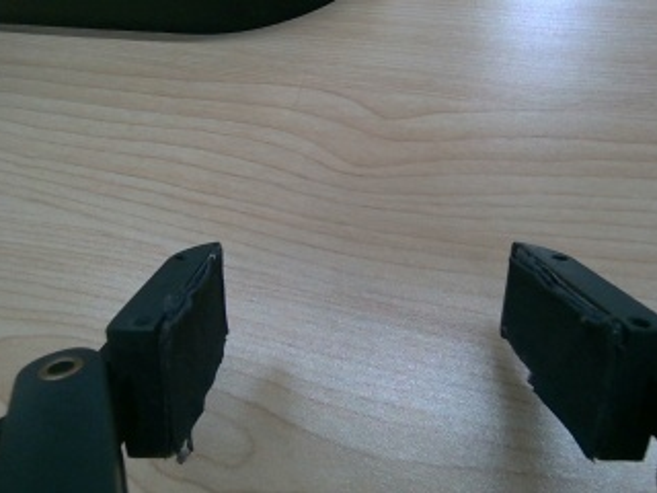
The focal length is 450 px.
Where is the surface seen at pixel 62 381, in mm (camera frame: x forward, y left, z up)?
(61, 37, -19)

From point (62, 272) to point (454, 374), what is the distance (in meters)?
0.127

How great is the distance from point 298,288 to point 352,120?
7.2cm

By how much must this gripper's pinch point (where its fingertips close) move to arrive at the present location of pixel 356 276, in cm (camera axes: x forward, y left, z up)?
(1.8, 0.0, -0.2)

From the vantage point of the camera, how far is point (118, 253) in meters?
0.148

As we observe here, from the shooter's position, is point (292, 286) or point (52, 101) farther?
point (52, 101)

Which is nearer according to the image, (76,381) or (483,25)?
(76,381)

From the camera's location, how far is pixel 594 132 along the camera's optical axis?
14.7 cm

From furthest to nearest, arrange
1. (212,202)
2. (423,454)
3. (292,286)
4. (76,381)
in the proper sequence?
1. (212,202)
2. (292,286)
3. (423,454)
4. (76,381)

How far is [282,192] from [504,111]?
0.274ft

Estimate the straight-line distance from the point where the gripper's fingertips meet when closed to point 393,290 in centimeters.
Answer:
1.8

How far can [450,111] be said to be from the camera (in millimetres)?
162

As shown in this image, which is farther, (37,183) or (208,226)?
(37,183)

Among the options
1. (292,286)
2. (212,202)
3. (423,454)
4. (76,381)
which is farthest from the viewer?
(212,202)

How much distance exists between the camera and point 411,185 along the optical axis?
0.146 metres

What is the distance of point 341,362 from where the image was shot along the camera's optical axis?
4.60 inches

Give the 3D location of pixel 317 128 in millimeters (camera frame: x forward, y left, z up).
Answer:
(167, 4, 44)

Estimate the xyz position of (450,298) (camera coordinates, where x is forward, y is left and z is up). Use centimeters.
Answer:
(12.3, -3.3, -1.4)

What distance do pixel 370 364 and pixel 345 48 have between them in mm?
139

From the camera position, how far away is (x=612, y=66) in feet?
0.534

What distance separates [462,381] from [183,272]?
7.2 centimetres

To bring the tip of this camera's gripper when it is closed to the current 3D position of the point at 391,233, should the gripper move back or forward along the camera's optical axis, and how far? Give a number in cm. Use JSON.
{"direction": "forward", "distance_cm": 2.5}

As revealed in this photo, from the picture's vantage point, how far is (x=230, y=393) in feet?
0.381

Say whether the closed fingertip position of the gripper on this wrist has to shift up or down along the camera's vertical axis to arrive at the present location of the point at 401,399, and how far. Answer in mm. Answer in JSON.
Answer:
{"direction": "down", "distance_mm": 31}

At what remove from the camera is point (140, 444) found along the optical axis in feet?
0.225

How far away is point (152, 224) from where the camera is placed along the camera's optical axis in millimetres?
153

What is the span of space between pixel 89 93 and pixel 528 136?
18.8cm
